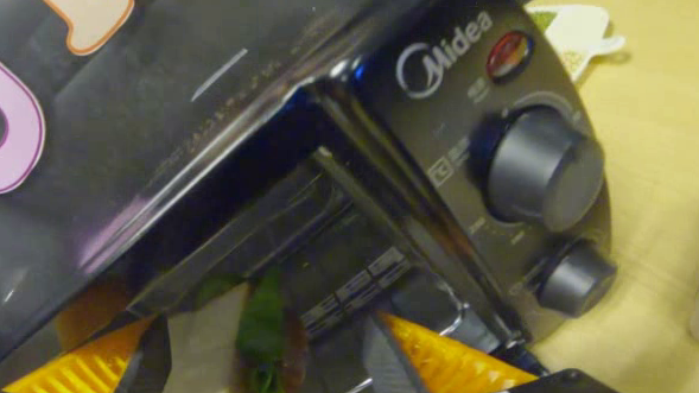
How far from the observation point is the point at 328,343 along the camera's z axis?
0.743 feet

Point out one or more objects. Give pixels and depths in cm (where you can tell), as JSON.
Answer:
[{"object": "sandwich", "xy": [229, 369]}, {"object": "light wooden table", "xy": [697, 114]}, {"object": "open toaster oven", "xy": [401, 197], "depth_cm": 9.9}]

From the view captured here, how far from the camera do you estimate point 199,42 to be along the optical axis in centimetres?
46.7

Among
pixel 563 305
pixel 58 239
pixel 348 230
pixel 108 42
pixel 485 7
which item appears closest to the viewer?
pixel 485 7

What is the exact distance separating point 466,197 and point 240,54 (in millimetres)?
486

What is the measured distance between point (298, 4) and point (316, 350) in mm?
495

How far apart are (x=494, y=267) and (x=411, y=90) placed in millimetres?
73

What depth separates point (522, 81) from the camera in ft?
0.310

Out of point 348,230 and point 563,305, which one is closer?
point 563,305

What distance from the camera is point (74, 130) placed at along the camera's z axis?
1.505 feet

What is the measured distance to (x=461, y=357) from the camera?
0.111m

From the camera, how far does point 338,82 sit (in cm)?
7.7

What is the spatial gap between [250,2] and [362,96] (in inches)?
19.45

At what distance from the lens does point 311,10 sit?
494 mm

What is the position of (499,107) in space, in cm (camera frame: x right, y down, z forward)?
(4.0, -2.5, 9.5)

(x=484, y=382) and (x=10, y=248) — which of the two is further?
(x=10, y=248)

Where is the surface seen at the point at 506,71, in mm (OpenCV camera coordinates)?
(42, -35, 91)

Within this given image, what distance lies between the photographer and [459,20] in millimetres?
81
